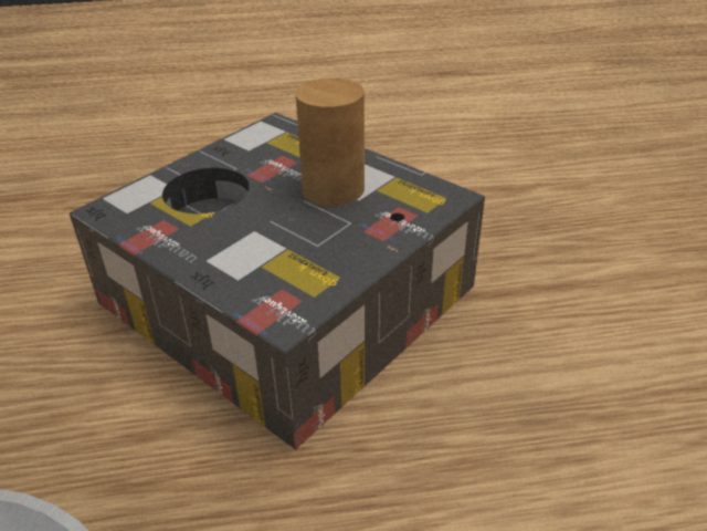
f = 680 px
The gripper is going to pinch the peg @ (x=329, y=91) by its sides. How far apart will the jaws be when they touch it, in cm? 2.4 centimetres
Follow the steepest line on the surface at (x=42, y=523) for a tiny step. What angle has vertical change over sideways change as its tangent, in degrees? 59 deg
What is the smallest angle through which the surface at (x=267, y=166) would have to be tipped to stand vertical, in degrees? 90 deg
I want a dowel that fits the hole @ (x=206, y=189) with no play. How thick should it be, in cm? 3.3 centimetres
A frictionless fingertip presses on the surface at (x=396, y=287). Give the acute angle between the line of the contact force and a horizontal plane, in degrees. 0 deg
